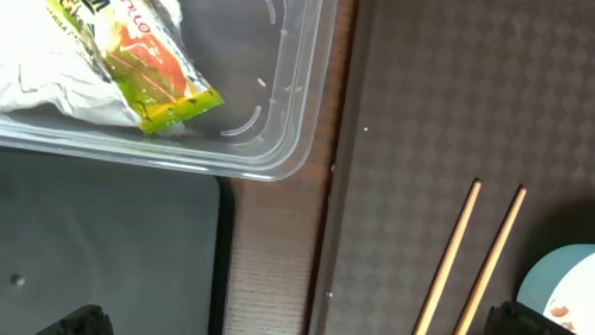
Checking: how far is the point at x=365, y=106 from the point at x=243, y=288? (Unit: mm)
152 mm.

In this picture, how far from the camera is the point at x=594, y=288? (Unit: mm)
339 mm.

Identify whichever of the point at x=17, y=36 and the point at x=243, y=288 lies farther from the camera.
The point at x=243, y=288.

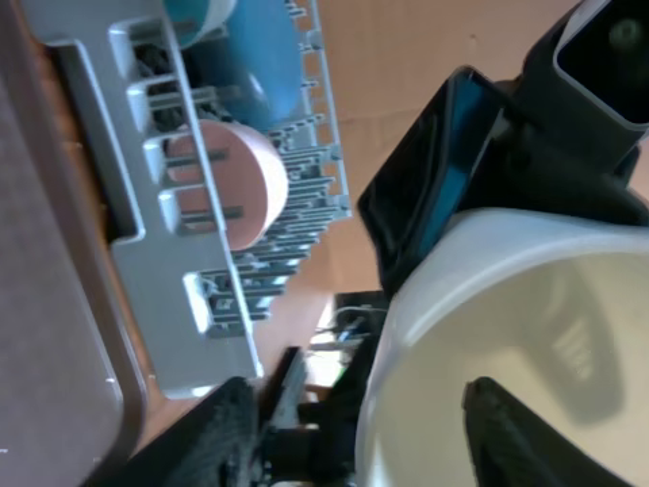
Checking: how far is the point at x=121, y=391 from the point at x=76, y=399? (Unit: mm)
43 mm.

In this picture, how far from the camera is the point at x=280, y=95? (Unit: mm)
503 mm.

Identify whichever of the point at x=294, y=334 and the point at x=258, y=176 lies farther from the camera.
The point at x=294, y=334.

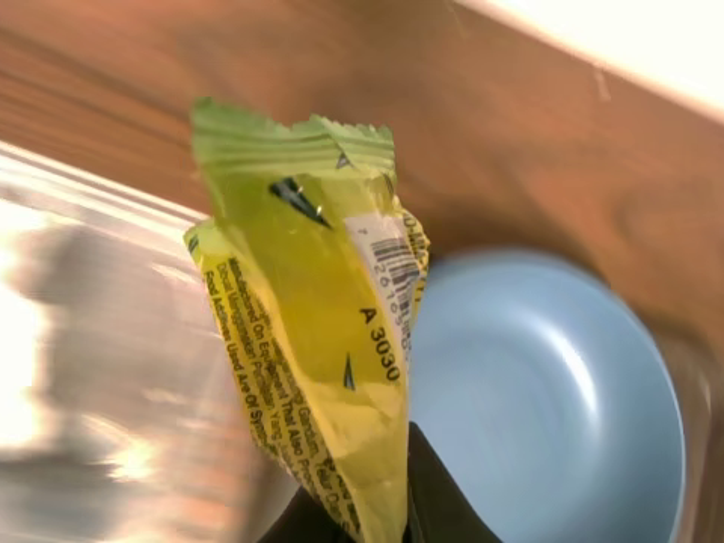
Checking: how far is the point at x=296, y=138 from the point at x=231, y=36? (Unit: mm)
236 mm.

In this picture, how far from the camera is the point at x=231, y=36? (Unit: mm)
273 mm.

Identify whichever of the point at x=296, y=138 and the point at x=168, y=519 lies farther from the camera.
The point at x=168, y=519.

